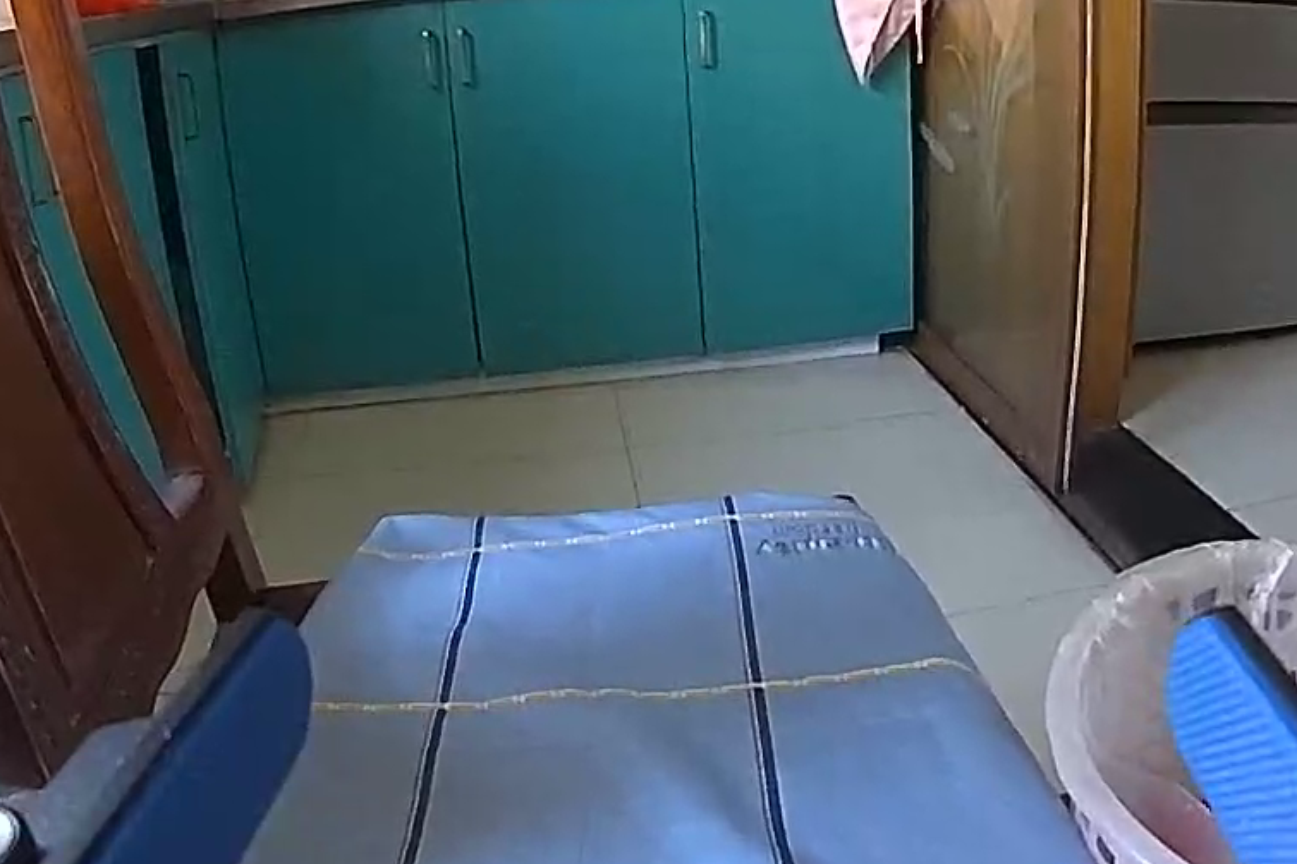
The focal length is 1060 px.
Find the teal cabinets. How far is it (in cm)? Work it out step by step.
Location: (540, 181)
Edges: (458, 185), (693, 164)
Size in the image = sqrt((693 - 458)^2 + (185 - 164)^2) = 236 px
Actual size ≈ 40.6 cm
Depth = focal length * actual size / size in the image = 1060 * 40.6 / 236 = 182.4 cm
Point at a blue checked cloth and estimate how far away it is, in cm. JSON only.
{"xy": [643, 851], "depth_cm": 38.1}
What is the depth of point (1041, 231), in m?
1.48
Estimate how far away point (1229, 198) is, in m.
1.88
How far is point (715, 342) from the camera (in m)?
1.94
